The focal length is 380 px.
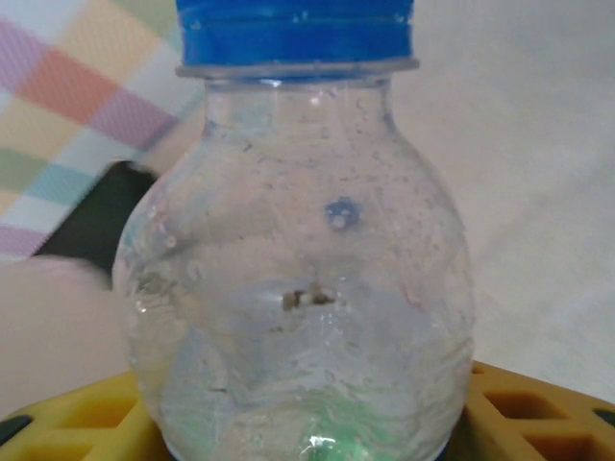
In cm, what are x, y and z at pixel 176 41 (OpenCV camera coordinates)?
(-16.2, -24.3, 47.8)

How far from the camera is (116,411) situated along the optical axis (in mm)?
68

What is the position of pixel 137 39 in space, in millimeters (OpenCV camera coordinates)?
(-203, -236, 459)

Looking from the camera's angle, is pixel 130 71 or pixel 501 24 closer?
pixel 501 24

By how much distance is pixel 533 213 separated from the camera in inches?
11.51

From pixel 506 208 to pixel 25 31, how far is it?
0.520 m

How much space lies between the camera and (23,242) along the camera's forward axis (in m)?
0.689

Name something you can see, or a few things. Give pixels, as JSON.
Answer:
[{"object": "clear blue-capped bottle", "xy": [298, 288]}]

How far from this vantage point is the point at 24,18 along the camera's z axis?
399 mm

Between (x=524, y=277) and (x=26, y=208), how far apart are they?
719mm

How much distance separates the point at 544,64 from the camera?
0.310 m

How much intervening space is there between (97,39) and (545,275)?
0.524 m

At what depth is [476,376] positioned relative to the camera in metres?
0.075

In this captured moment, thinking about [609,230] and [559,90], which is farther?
[559,90]

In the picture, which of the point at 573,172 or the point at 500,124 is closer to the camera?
the point at 573,172

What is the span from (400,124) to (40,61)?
1.383ft

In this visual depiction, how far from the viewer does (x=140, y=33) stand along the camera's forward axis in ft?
1.489

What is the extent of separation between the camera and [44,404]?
0.066 m
